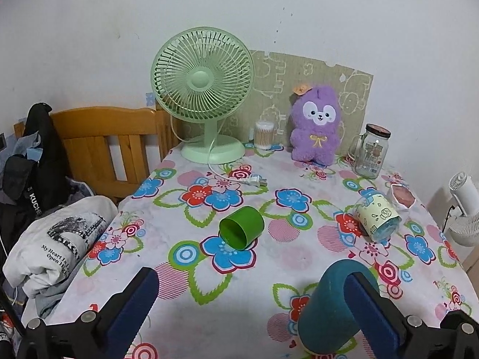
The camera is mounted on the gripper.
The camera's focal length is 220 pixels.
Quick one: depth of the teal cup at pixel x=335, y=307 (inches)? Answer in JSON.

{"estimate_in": 6.2}

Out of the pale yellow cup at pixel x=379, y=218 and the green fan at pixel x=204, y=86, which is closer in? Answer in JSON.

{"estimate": "pale yellow cup"}

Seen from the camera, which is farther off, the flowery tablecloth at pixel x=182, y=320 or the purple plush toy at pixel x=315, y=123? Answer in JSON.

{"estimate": "purple plush toy"}

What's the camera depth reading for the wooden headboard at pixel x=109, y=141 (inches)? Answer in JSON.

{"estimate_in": 26.9}

